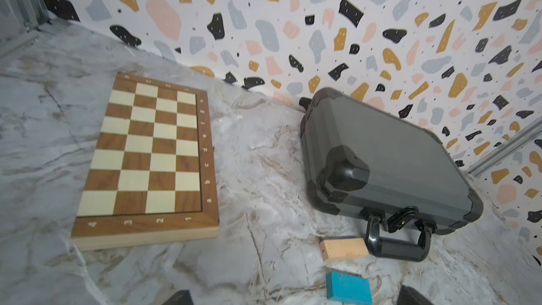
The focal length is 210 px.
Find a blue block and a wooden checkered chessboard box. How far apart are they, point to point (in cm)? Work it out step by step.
Blue block: pixel (349, 289), depth ≈ 26.9 cm
Wooden checkered chessboard box: pixel (150, 197), depth ≈ 22.1 cm
Gap in the image plane ≈ 25.0 cm
Depth gap = 26.9 - 22.1 = 4.8 cm
Straight-line distance = √(gap in the image plane² + depth gap²) = √(25.0² + 4.8²) = 25.5 cm
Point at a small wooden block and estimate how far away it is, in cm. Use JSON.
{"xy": [345, 249], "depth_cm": 30.4}
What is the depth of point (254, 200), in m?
0.307
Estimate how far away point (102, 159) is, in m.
0.222
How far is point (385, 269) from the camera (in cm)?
33.2
